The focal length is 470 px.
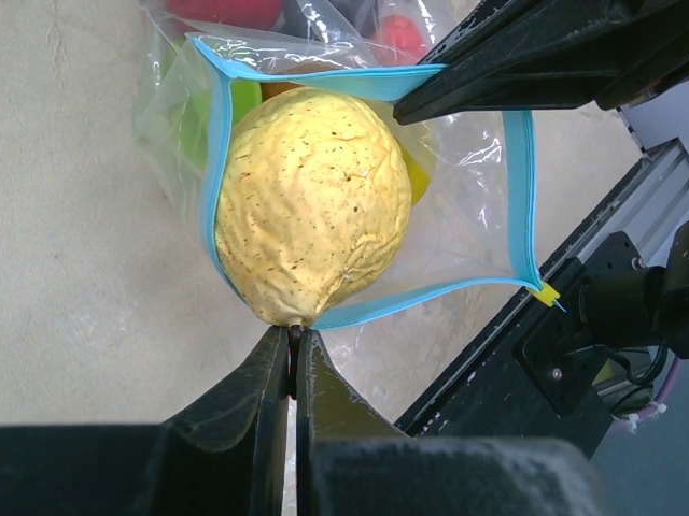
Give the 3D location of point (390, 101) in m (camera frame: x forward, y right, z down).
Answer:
(0.178, 0.017, -0.059)

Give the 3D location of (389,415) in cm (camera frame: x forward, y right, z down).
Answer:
(31.6, 3.0, 10.7)

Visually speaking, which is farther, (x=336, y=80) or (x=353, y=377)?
(x=353, y=377)

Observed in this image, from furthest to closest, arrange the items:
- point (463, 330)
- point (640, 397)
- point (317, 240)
1. point (640, 397)
2. point (463, 330)
3. point (317, 240)

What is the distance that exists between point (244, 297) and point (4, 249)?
0.169 m

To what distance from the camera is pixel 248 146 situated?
13.9 centimetres

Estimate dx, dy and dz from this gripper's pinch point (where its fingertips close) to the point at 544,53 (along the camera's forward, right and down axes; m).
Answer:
(0.003, 0.079, -0.090)

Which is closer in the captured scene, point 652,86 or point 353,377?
point 652,86

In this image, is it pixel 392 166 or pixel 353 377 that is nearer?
pixel 392 166

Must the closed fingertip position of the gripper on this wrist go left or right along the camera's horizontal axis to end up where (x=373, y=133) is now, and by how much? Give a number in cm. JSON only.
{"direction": "right", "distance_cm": 2.4}

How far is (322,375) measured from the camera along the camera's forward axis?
10.0 centimetres

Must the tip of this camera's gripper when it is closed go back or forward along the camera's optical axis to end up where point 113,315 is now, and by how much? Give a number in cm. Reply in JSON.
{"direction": "forward", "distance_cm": 9.9}

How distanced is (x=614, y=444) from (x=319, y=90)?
0.407 metres

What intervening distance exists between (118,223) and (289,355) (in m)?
0.187

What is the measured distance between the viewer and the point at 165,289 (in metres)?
0.263

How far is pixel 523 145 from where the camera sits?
0.704ft

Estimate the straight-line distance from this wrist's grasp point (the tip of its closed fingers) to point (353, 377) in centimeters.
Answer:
17.2

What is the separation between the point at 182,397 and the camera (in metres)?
0.255

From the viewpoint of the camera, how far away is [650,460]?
419 mm

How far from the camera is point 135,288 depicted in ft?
0.837

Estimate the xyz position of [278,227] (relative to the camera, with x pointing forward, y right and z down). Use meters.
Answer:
(0.132, -0.019, -0.009)

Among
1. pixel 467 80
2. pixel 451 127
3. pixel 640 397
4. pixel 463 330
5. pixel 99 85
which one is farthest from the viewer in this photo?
pixel 640 397

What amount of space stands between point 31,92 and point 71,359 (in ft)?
0.496

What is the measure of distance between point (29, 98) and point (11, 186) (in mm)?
54

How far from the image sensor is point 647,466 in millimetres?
415

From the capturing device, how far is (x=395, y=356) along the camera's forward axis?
328 millimetres

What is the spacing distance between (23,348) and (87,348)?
0.097 ft
